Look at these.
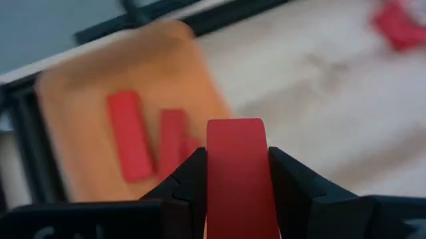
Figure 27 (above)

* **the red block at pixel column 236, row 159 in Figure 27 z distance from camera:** 3.7 inches
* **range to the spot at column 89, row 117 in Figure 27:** 8.9 inches
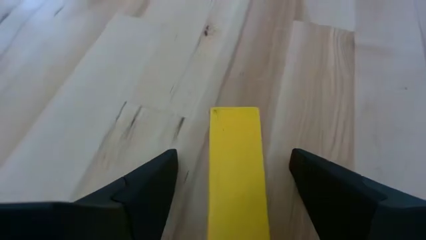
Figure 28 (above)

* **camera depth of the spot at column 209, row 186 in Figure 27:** 3.5 inches
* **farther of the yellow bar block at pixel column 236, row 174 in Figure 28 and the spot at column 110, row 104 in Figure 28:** the spot at column 110, row 104 in Figure 28
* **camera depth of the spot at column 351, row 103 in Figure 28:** 4.4 inches
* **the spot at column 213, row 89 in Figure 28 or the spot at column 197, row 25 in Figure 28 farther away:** the spot at column 197, row 25 in Figure 28
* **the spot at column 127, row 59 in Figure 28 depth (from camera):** 5.0 inches
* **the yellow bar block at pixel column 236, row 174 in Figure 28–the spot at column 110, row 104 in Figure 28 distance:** 2.9 inches
